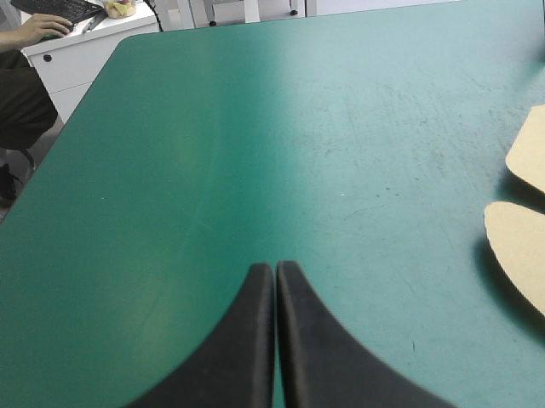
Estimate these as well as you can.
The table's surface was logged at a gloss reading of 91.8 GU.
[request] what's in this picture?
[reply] A wrist-camera view of a mostly empty green tabletop with two dark gripper fingers at the bottom, parts of two flat tan pieces at the right edge, and a person's hand by a keyboard on a white desk at the top left.
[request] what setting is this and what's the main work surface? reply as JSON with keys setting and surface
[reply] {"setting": "indoor office or lab workspace", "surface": "green tabletop"}
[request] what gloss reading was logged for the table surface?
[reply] The table surface's gloss reading was logged as 91.8 GU.
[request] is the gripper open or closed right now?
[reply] Looks closed, or very nearly
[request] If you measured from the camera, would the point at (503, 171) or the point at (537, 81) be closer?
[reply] Should be the point at (503, 171).
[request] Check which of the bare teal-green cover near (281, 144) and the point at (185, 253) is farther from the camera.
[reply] My answer is the bare teal-green cover near (281, 144).
